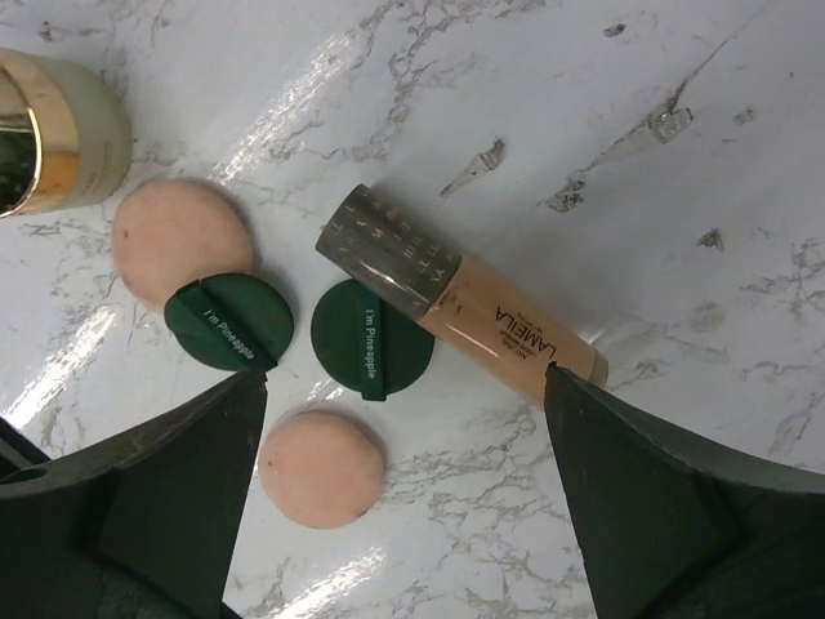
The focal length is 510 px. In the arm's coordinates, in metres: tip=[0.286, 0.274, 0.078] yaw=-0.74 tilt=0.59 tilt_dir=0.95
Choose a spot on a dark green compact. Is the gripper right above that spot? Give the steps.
Dark green compact: pixel (368, 344)
Spot straight below the gripper: (416, 321)
Error right in the picture ≈ -0.020 m
Error up in the picture ≈ -0.010 m
Picture right, in the arm's axes = (cos(yaw), sin(yaw)) = (cos(-0.74), sin(-0.74)) = (0.738, -0.674)
Picture up, in the arm's axes = (-sin(yaw), cos(yaw)) = (0.674, 0.738)
Move = error right × picture right + error up × picture up = -0.020 × (0.738, -0.674) + (-0.010) × (0.674, 0.738) = (-0.022, 0.006) m
Target = tip + move = (0.286, 0.274) + (-0.022, 0.006) = (0.264, 0.280) m
Distance to move = √((-0.022)² + 0.006²) = 0.023 m
Lined up (within 0.02 m)? 0.023 ≥ 0.02, so no
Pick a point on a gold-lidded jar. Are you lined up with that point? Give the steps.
Gold-lidded jar: pixel (65, 125)
Spot straight below the gripper: (416, 321)
Error right in the picture ≈ -0.115 m
Error up in the picture ≈ 0.075 m
Picture right, in the arm's axes = (cos(yaw), sin(yaw)) = (cos(-0.74), sin(-0.74)) = (0.738, -0.674)
Picture up, in the arm's axes = (-sin(yaw), cos(yaw)) = (0.674, 0.738)
Move = error right × picture right + error up × picture up = -0.115 × (0.738, -0.674) + 0.075 × (0.674, 0.738) = (-0.034, 0.133) m
Target = tip + move = (0.286, 0.274) + (-0.034, 0.133) = (0.252, 0.407) m
Distance to move = √((-0.034)² + 0.133²) = 0.137 m
Lined up (within 0.02 m)? 0.137 ≥ 0.02, so no
